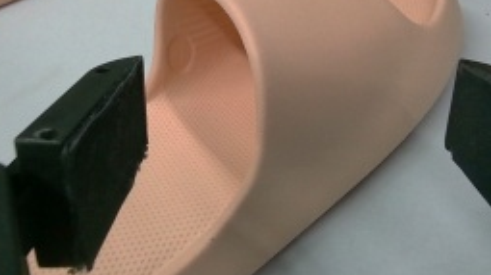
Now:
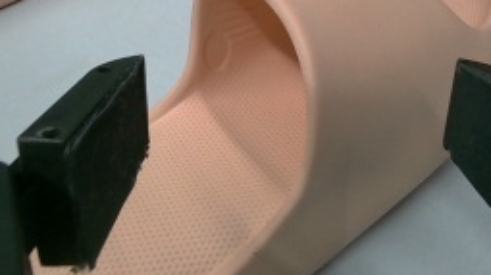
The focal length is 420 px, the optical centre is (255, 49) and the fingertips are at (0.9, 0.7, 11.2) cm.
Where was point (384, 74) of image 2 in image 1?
[330, 69]
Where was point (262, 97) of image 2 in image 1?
[226, 97]
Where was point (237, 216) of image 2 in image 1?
[197, 206]
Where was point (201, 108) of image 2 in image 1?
[166, 109]
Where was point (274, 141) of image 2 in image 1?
[236, 138]
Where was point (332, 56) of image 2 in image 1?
[280, 53]
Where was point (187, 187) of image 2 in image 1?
[151, 182]
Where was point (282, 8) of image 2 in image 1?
[233, 9]
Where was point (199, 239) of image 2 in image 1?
[161, 229]
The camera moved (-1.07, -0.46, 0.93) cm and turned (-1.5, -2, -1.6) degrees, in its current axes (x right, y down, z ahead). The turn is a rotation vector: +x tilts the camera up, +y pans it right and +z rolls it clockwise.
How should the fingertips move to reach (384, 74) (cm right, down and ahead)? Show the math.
Same point in image 1: (330, 69)
Lens distortion: small
Corrected for the turn = (330, 69) rotated by (1.5, 2, 1.6) degrees = (345, 60)
Disparity in x = 345 - 384 = -39 px
Pixels from centre = 345 - 255 = 90 px
Depth = (focal length * move right - pixels from centre * move ahead) / disparity = (420 * (-1.07) - 90 * 0.93) / (-39) = (-449.4 - 83.7) / (-39) = -533.1 / (-39) = 13.7 cm
Right of the camera = (x - centre x) * depth / focal length = (384 - 255) * 13.7 / 420 = 4.2 cm
Down from the camera = (y - centre y) * depth / focal length = (74 - 49) * 13.7 / 420 = 0.8 cm
Offset = (right, down, depth) - fingertips = (4.2, 0.8, 13.7) - (0.9, 0.7, 11.2) = (3.3, 0.1, 2.5) cm
Would the fingertips close on that exact spot? no
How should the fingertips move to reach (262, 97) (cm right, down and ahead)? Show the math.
Same point in image 1: (226, 97)
Lens distortion: small
Corrected for the turn = (226, 97) rotated by (1.5, 2, 1.6) degrees = (240, 85)
Disparity in x = 240 - 262 = -22 px
Pixels from centre = 240 - 255 = -15 px
Depth = (focal length * move right - pixels from centre * move ahead) / disparity = (420 * (-1.07) - (-15) * 0.93) / (-22) = (-449.4 - (-13.95)) / (-22) = -435.45 / (-22) = 19.8 cm
Right of the camera = (x - centre x) * depth / focal length = (262 - 255) * 19.8 / 420 = 0.3 cm
Down from the camera = (y - centre y) * depth / focal length = (97 - 49) * 19.8 / 420 = 2.3 cm
Offset = (right, down, depth) - fingertips = (0.3, 2.3, 19.8) - (0.9, 0.7, 11.2) = (-0.6, 1.6, 8.6) cm
Would the fingertips close on that exact spot? no
